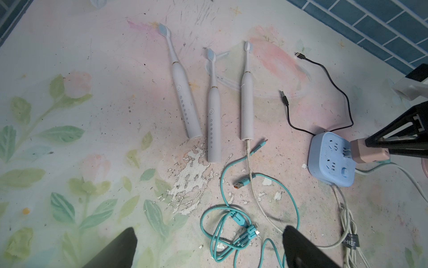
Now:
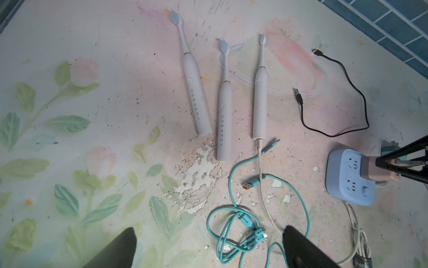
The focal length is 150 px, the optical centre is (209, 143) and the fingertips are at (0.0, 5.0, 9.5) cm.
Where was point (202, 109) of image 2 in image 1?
[192, 114]
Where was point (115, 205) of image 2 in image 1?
[110, 210]
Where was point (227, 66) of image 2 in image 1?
[214, 73]
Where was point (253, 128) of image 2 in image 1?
[241, 130]
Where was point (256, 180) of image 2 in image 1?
[246, 179]
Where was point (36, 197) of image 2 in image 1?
[33, 206]
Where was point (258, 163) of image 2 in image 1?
[248, 163]
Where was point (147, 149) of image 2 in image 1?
[140, 154]
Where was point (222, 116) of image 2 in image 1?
[211, 120]
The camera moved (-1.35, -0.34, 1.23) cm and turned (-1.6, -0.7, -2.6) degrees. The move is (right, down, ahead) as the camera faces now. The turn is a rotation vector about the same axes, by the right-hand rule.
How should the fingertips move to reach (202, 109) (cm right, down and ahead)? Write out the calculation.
Same point in image 1: (192, 114)
Lens distortion: small
Without the rotation = (192, 114) rotated by (1.6, 0.7, 2.6) degrees = (195, 109)
Parallax in x = 195 - 202 = -7 px, too small to triangulate
Depth ≈ 24.5 cm
Right of the camera ≈ -1.1 cm
Down from the camera ≈ -5.2 cm
From the fingertips = (right, down, depth) - fingertips = (-1.1, -5.2, 24.5) - (0.0, 5.0, 9.5) = (-1.1, -10.2, 15.0) cm
If I closed now, would that point be between the fingertips? no
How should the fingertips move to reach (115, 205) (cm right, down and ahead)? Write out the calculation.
Same point in image 1: (110, 210)
Lens distortion: small
Without the rotation = (110, 210) rotated by (1.6, 0.7, 2.6) degrees = (111, 200)
Parallax in y = 200 - 205 = -5 px, too small to triangulate
Depth ≈ 21.8 cm
Right of the camera ≈ -13.6 cm
Down from the camera ≈ 8.4 cm
From the fingertips = (right, down, depth) - fingertips = (-13.6, 8.4, 21.8) - (0.0, 5.0, 9.5) = (-13.6, 3.4, 12.3) cm
If I closed now, would that point be between the fingertips? no
